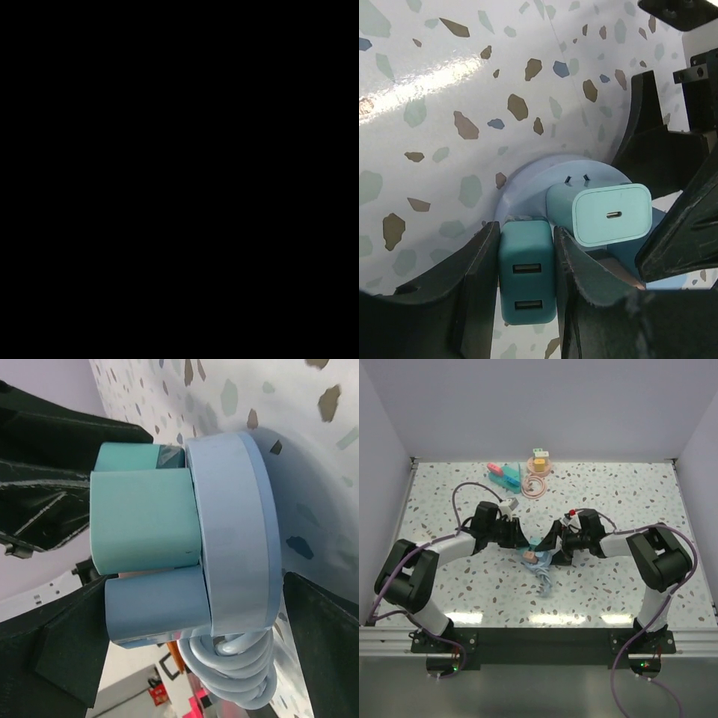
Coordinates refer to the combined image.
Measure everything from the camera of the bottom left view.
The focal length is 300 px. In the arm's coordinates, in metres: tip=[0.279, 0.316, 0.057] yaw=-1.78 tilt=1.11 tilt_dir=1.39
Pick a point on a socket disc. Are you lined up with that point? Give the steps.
Socket disc: at (235, 531)
Spot straight below the gripper: (281, 544)
Gap right in the image: about 0.017 m (measured in the arm's xy plane; from this camera angle, the point appears left of the landing spot)
Gap up in the image: about 0.052 m
Image right, in the arm's axes = (cos(yaw), sin(yaw)) = (cos(-1.78), sin(-1.78)) = (-0.208, -0.978)
Image up, in the arm's axes = (-sin(yaw), cos(yaw)) = (0.978, -0.208)
Move = gap right * image right + gap up * image up = 0.017 * (-0.208, -0.978) + 0.052 * (0.978, -0.208) = (0.047, -0.027) m
New position = tip + move = (0.279, 0.316) + (0.047, -0.027) = (0.326, 0.289) m
Length of the move = sqrt(0.047^2 + (-0.027)^2) = 0.054 m
Lined up (within 0.02 m)? 0.054 >= 0.02, so no
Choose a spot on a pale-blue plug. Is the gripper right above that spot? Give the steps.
Pale-blue plug: at (157, 602)
Spot straight below the gripper: (281, 544)
Gap right in the image: about 0.017 m (measured in the arm's xy plane; from this camera angle, the point appears left of the landing spot)
Gap up in the image: about 0.029 m (measured in the arm's xy plane; from this camera angle, the point appears below the landing spot)
Image right, in the arm's axes = (cos(yaw), sin(yaw)) = (cos(-1.78), sin(-1.78)) = (-0.208, -0.978)
Image up, in the arm's axes = (-sin(yaw), cos(yaw)) = (0.978, -0.208)
Move = gap right * image right + gap up * image up = 0.017 * (-0.208, -0.978) + 0.029 * (0.978, -0.208) = (0.025, -0.023) m
New position = tip + move = (0.279, 0.316) + (0.025, -0.023) = (0.304, 0.293) m
Length of the move = sqrt(0.025^2 + (-0.023)^2) = 0.034 m
Lined up (within 0.02 m)? 0.034 >= 0.02, so no
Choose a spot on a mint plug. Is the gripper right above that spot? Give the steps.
Mint plug: at (142, 520)
Spot straight below the gripper: (281, 544)
Gap right in the image: about -0.004 m
Gap up in the image: about 0.049 m
Image right, in the arm's axes = (cos(yaw), sin(yaw)) = (cos(-1.78), sin(-1.78)) = (-0.208, -0.978)
Image up, in the arm's axes = (-sin(yaw), cos(yaw)) = (0.978, -0.208)
Move = gap right * image right + gap up * image up = -0.004 * (-0.208, -0.978) + 0.049 * (0.978, -0.208) = (0.049, -0.006) m
New position = tip + move = (0.279, 0.316) + (0.049, -0.006) = (0.328, 0.310) m
Length of the move = sqrt(0.049^2 + (-0.006)^2) = 0.049 m
Lined up (within 0.02 m)? 0.049 >= 0.02, so no
